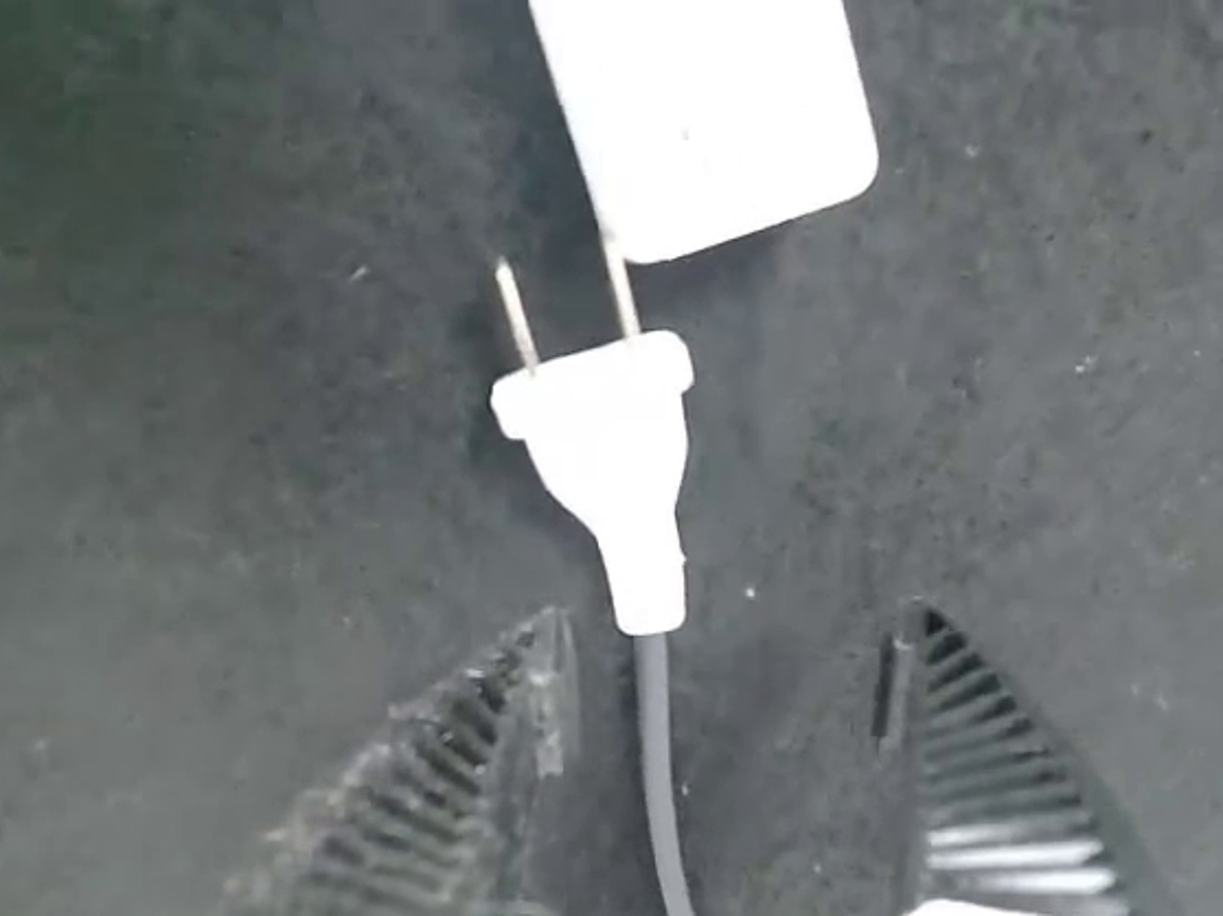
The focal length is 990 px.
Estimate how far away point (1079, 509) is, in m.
0.150
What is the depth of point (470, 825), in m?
0.091
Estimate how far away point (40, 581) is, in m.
0.122
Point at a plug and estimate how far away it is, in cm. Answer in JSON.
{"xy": [597, 415], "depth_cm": 12.2}
